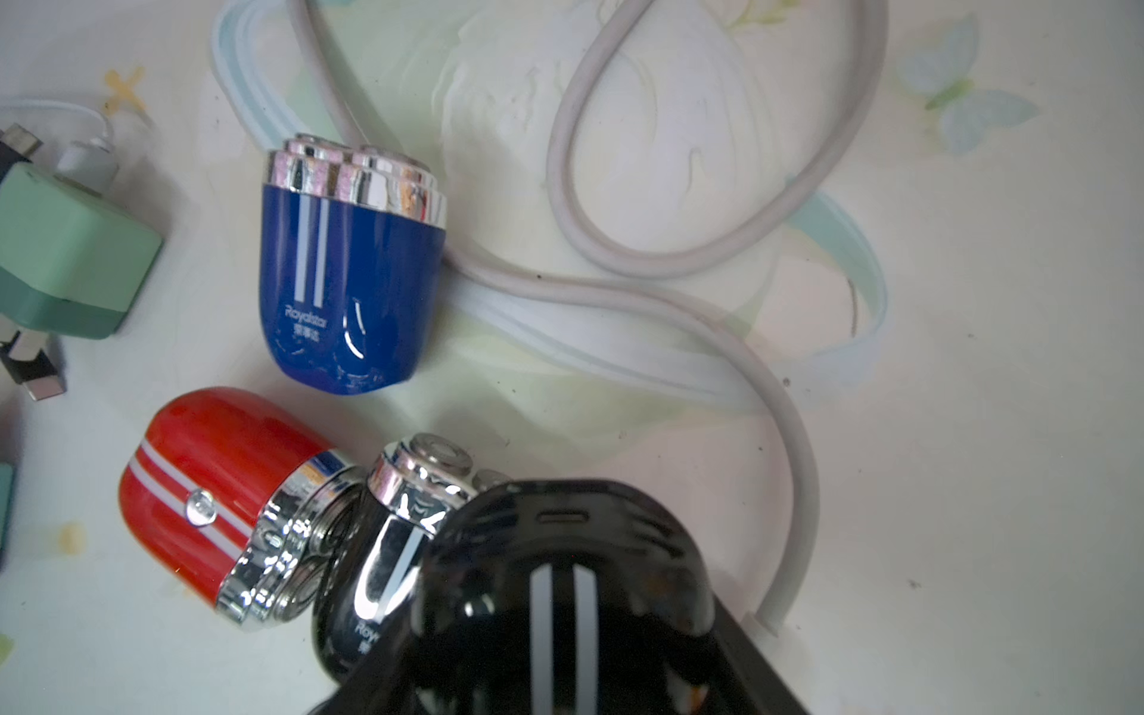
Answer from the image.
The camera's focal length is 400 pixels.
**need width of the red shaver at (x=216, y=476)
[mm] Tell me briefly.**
It measures about 70 millimetres.

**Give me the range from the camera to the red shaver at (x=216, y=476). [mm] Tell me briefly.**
Around 121 millimetres.

